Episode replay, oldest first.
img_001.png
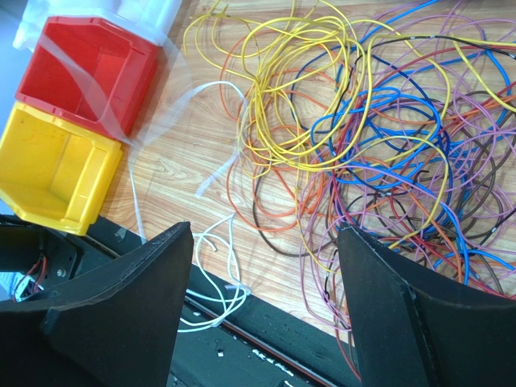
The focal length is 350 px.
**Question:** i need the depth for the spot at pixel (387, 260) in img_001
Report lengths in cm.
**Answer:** 9.8

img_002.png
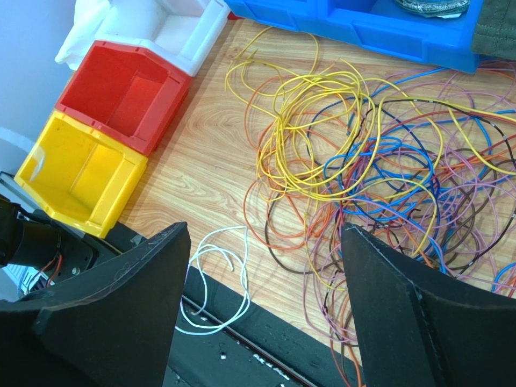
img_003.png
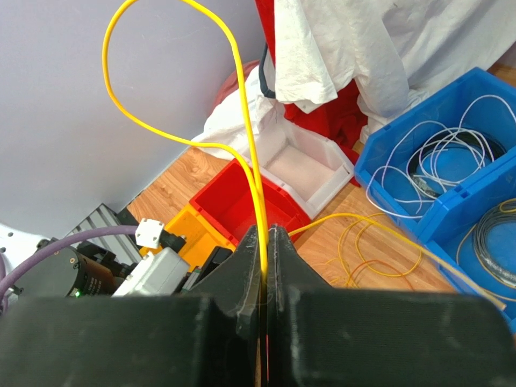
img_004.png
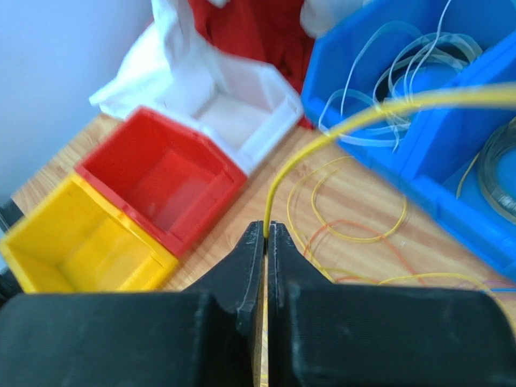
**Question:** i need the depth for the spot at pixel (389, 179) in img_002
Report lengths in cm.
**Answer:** 28.7

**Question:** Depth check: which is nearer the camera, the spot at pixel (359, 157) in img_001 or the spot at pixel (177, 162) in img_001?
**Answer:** spot at pixel (359, 157) in img_001

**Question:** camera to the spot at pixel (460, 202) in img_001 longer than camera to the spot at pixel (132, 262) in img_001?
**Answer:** yes

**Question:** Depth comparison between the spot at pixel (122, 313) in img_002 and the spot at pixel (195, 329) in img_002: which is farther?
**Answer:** spot at pixel (195, 329) in img_002

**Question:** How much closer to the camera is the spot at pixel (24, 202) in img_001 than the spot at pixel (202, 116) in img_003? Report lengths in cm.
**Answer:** 44.5

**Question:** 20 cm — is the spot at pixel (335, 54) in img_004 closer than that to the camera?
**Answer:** no

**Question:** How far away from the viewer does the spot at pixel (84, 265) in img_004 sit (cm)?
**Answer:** 45.0

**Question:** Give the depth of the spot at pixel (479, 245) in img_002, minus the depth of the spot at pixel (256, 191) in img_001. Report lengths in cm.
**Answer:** -6.3

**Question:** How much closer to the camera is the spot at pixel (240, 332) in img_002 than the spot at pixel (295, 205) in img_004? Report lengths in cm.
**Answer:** 5.6

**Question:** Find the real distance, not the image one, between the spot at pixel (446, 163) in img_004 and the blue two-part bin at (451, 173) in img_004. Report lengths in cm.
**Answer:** 2.8

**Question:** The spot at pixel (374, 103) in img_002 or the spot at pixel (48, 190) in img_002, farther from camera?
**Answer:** spot at pixel (48, 190) in img_002

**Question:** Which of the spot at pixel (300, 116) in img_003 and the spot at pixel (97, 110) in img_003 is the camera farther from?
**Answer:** spot at pixel (97, 110) in img_003

